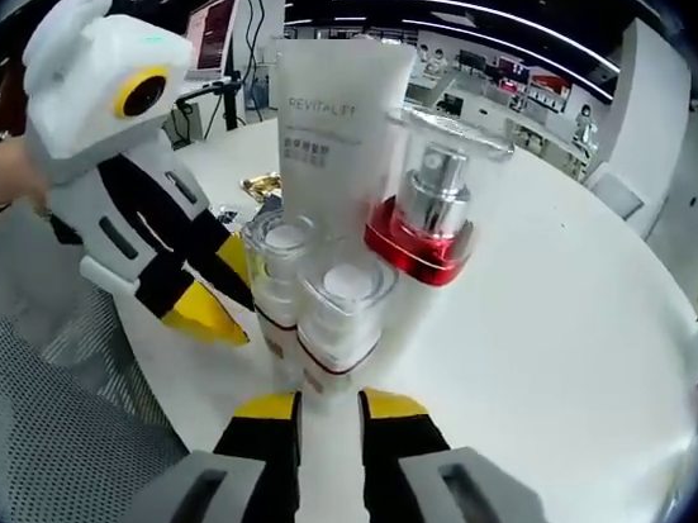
Prompt: Which is closest to the camera between pixel column 445, row 150 and pixel column 495, row 107?
Response: pixel column 445, row 150

Prompt: What's the z-distance of pixel column 319, row 299 from the camera? Answer in mm. Just the number.
Response: 84

Prompt: Find the distance between pixel column 442, row 147 and the camera. Answer in mm. Just the number.
Response: 69

Prompt: depth check: pixel column 278, row 247 vs pixel column 525, row 285, which is farther
Response: pixel column 525, row 285

Prompt: From where this photo was taken, how far away is pixel column 390, row 146? Answer in mm. Just the number.
Response: 84

Prompt: Checking: how far is pixel column 525, row 285 from pixel column 390, row 146? Answer in mm. Just the number.
Response: 271

